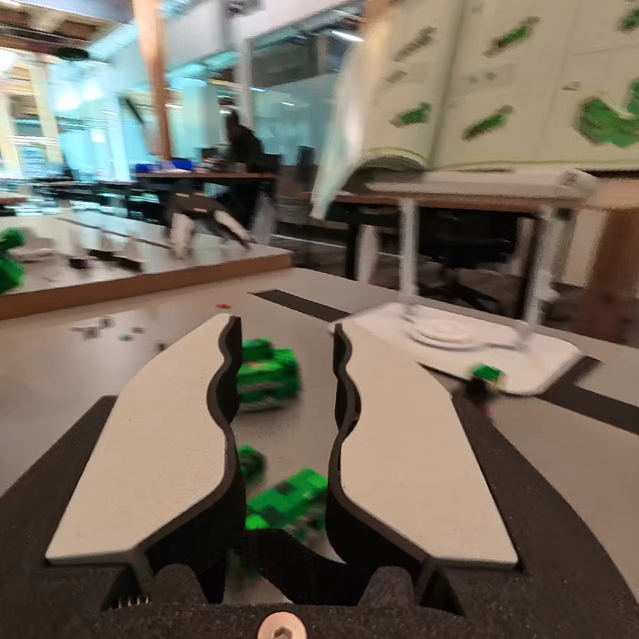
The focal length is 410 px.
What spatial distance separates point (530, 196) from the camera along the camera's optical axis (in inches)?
14.30

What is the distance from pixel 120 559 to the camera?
5.6cm

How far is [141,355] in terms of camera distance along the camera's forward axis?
15.99 inches

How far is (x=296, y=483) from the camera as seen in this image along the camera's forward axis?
0.196 m

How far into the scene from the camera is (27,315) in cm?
51.1

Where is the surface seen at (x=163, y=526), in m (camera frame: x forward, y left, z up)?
(0.061, 0.025, -0.033)

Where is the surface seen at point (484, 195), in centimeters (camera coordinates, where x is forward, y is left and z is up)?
(39.3, -14.3, 10.7)

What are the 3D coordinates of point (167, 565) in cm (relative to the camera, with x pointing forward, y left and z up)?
(5.5, 2.2, -3.6)

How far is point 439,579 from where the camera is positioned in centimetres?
6.0

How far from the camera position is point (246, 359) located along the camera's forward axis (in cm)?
35.3

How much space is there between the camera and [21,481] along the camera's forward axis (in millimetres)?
66

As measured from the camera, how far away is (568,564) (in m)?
0.062
